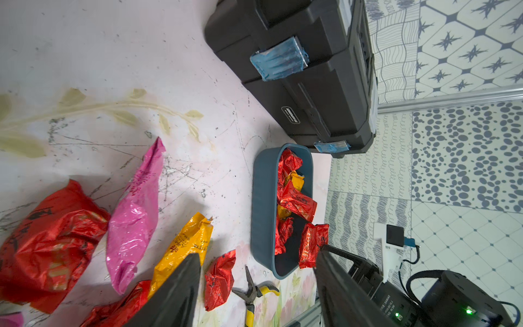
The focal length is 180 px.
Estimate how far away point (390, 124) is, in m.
0.747
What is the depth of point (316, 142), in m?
0.443
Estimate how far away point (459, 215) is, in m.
0.555
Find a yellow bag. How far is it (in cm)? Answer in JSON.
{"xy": [191, 241], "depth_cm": 23.1}
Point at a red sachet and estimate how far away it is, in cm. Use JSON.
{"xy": [218, 276], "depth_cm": 26.1}
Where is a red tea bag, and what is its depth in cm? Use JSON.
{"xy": [315, 235], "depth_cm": 38.5}
